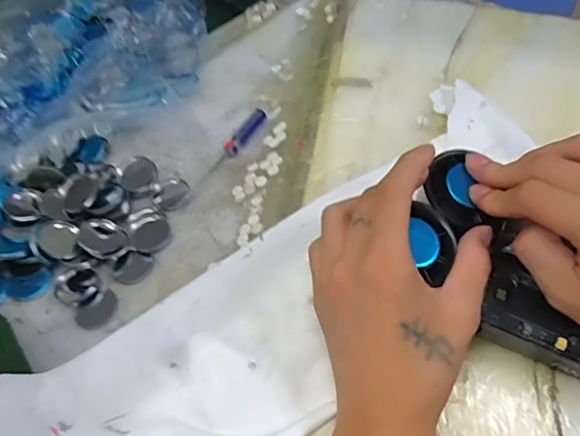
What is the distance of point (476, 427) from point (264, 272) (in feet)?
0.52

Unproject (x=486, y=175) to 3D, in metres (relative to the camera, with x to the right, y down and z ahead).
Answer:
(0.119, -0.025, 0.304)

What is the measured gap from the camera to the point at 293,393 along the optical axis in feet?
0.98

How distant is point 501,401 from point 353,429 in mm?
102

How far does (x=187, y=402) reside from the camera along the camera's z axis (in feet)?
1.00

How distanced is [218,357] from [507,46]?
1.221ft

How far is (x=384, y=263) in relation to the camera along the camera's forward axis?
0.25 metres

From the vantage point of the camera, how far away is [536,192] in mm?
266

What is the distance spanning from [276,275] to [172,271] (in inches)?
3.40

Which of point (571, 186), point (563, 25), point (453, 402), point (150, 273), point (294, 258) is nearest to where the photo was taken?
point (571, 186)

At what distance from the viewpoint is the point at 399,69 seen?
44.8 centimetres

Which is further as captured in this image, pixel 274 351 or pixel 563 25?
pixel 563 25

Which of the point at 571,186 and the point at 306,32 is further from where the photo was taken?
the point at 306,32

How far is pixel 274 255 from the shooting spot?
34.9cm

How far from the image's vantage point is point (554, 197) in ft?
0.85

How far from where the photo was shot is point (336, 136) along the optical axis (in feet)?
1.35

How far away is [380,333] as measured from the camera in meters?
0.24

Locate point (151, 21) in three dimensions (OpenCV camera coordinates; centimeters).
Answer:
(-15.0, -21.2, 54.8)

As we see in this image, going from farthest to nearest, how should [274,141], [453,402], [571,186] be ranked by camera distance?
[274,141] > [453,402] > [571,186]

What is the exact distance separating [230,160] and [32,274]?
17.7 centimetres

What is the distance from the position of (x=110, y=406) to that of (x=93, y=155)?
0.22 metres

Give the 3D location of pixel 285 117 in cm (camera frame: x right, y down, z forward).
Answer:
(-0.4, -8.7, 43.9)

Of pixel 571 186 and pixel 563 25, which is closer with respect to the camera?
pixel 571 186
